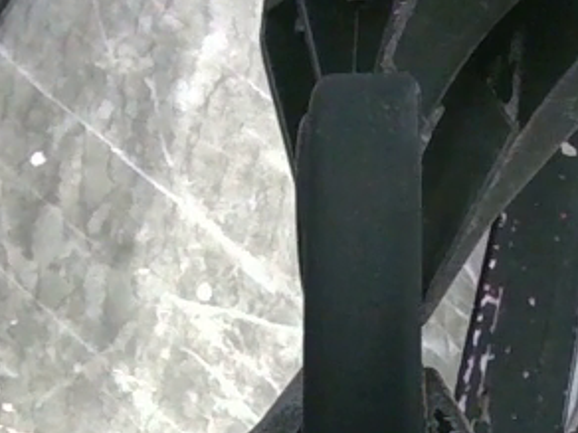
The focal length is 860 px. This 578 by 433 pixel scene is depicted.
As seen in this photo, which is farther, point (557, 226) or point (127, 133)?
point (557, 226)

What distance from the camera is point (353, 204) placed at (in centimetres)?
8.8

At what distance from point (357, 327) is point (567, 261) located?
407 mm

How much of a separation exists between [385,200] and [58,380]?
315mm

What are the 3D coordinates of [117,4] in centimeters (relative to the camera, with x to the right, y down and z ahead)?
(-8.2, -10.3, 44.5)

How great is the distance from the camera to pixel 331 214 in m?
0.088

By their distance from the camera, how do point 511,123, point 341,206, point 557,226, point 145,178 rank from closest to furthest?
point 341,206 < point 511,123 < point 145,178 < point 557,226

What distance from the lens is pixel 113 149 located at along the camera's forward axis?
41.8 cm

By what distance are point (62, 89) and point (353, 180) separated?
1.163ft

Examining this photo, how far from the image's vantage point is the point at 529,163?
7.91 inches

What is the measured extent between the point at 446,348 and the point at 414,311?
353mm

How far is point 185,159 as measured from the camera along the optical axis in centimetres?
42.6

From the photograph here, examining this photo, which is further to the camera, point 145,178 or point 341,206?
point 145,178

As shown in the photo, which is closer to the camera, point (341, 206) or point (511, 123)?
point (341, 206)

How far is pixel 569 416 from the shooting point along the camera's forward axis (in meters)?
0.430

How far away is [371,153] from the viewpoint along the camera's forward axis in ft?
0.294

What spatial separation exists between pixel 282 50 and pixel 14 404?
0.218 m

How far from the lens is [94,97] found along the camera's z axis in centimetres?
42.4

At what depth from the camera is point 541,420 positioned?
42.6cm

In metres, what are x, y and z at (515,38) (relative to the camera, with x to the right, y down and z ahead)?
(0.053, -0.041, 0.196)

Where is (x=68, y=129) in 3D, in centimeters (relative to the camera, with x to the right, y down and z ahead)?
(-9.9, -3.9, 41.5)

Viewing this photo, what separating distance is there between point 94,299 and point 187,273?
0.043 metres

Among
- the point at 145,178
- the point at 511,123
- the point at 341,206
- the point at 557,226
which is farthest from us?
the point at 557,226
